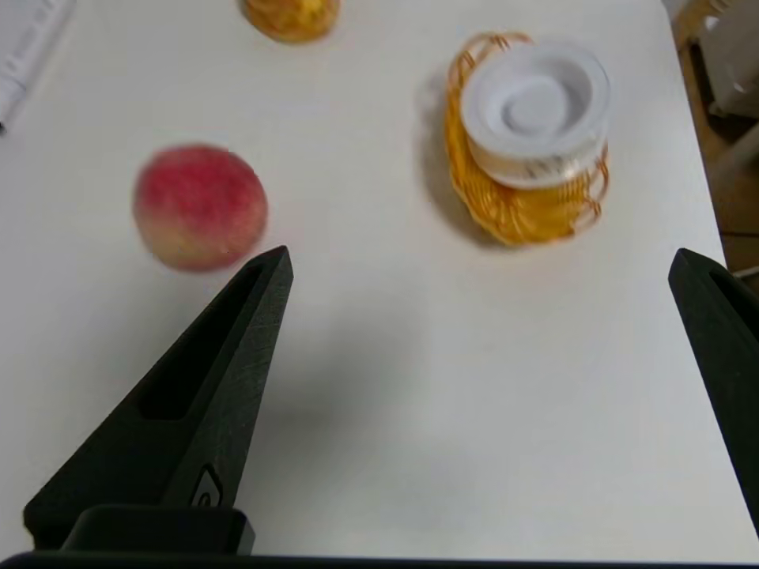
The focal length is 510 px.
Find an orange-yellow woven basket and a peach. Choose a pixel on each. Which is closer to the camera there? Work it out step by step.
Orange-yellow woven basket: at (518, 214), depth ≈ 35.5 cm
Peach: at (199, 207), depth ≈ 27.9 cm
Comparison: 27.9 < 35.5
Answer: peach
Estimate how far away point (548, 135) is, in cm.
34.7
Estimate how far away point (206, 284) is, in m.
0.331
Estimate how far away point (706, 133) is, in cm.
155.2
